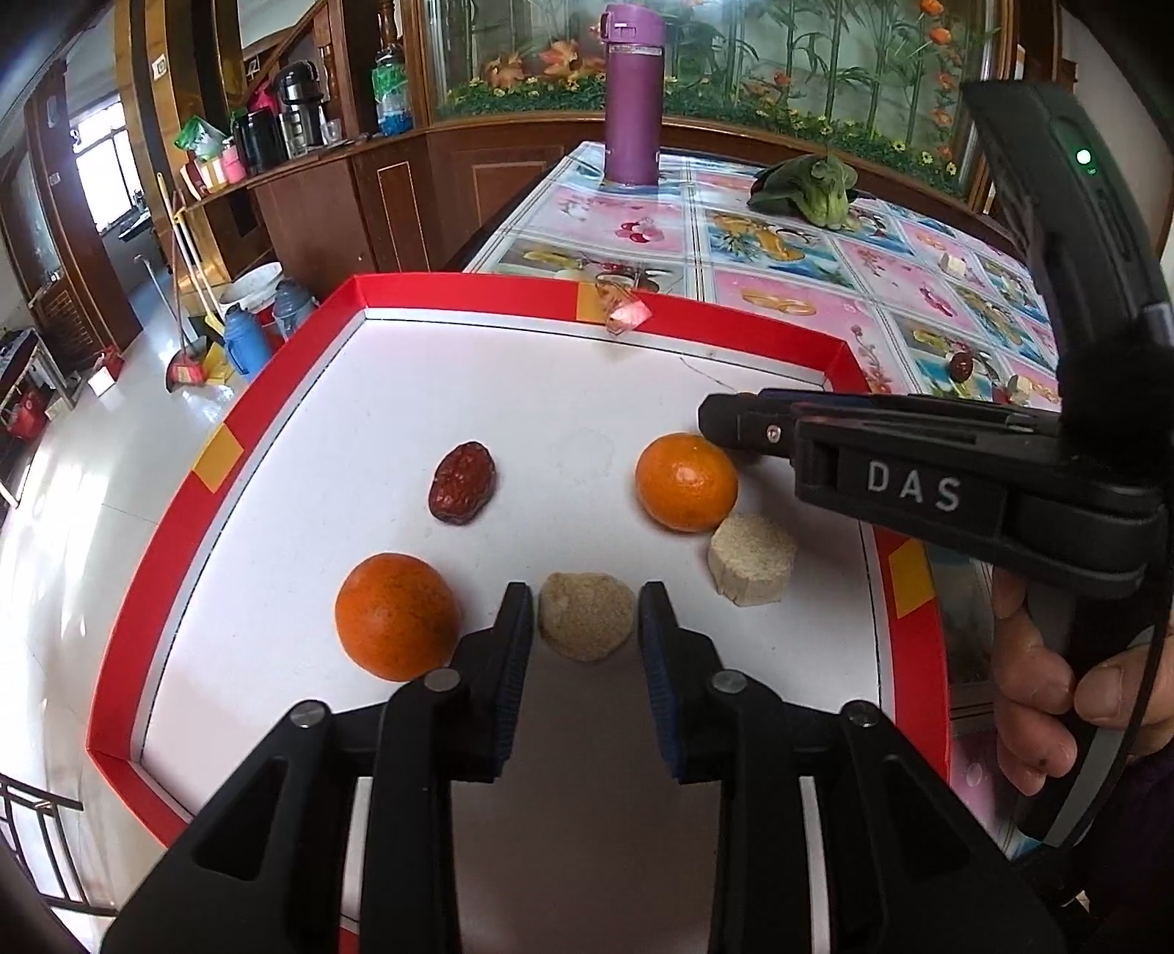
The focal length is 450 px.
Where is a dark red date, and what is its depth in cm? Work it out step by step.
Position in the image: (467, 475)
Edge pixels: (438, 518), (487, 449)
Span in pixels = sqrt((487 - 438)^2 + (518 - 449)^2) = 85 px
Physical span: about 2.9 cm
Distance from the camera = focal length * physical span / span in pixels = 450 * 2.9 / 85 = 15.4 cm
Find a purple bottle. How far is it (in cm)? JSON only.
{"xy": [637, 157], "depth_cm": 40.1}
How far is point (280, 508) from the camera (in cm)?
15.2
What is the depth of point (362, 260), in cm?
121.0
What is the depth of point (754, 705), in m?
0.07
